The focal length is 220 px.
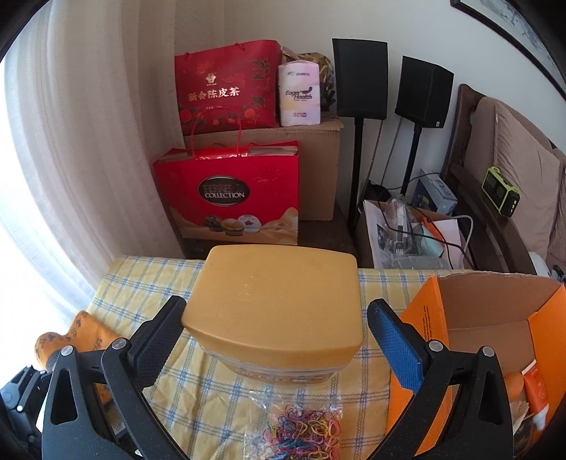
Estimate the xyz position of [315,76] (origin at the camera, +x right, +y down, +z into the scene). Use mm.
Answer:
(86, -360, 395)

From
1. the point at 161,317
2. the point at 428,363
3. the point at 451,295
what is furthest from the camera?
the point at 451,295

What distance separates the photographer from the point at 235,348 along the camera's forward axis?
0.291 ft

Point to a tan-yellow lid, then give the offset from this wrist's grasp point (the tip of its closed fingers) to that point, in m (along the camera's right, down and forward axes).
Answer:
[279,300], offset (0.000, -0.006, -0.030)

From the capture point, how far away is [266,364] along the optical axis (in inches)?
3.80

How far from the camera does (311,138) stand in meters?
0.448

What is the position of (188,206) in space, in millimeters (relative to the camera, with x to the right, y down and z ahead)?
(-213, -70, 493)

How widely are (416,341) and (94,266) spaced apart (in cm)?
39.1

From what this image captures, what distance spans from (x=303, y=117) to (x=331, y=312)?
0.488 metres

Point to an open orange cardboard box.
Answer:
(495, 318)

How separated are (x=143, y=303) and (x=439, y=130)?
1058 millimetres

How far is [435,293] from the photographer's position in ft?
0.403

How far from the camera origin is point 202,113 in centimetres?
41.5

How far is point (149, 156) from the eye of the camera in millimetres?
412

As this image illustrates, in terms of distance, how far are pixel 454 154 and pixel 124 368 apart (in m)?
1.029

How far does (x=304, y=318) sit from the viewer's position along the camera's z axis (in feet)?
0.300

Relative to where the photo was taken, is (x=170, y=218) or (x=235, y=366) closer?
(x=235, y=366)

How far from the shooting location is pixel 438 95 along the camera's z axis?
42.7 centimetres

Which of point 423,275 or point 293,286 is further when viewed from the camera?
point 423,275
